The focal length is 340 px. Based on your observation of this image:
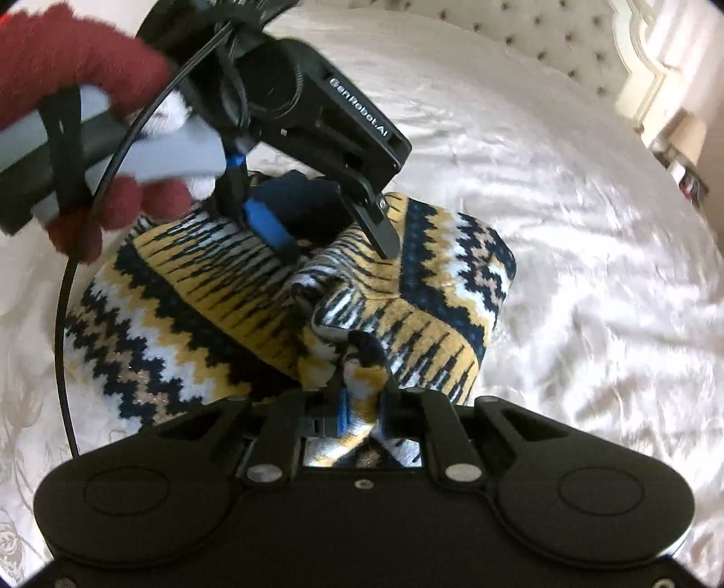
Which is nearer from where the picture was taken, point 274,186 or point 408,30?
point 274,186

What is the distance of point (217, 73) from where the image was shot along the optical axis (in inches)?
4.16

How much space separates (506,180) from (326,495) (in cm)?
44.0

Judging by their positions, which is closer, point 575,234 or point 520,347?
point 520,347

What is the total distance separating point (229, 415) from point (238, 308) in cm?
14.1

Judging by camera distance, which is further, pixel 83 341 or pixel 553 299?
pixel 553 299

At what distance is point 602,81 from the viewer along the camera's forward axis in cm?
93.0

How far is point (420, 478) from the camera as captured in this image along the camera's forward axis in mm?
56

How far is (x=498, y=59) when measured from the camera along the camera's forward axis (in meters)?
0.836

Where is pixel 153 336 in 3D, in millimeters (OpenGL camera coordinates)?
(-136, -24, -183)

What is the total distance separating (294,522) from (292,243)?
0.193m

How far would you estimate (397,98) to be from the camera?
498mm

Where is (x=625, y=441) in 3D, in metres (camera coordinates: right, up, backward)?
(0.226, -0.124, -0.206)

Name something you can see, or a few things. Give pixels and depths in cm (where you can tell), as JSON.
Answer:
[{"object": "black cable", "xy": [59, 339]}, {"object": "small knit sweater", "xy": [180, 289], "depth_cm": 20.6}, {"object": "red glove", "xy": [68, 68]}, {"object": "white bedspread", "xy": [588, 271], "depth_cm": 32.4}, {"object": "tufted headboard", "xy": [520, 40], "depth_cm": 95.8}]

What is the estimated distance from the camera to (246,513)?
1.73 inches

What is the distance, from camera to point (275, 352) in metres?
0.195

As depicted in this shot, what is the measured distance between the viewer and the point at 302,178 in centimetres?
28.7

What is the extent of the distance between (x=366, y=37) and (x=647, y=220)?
34.35 inches
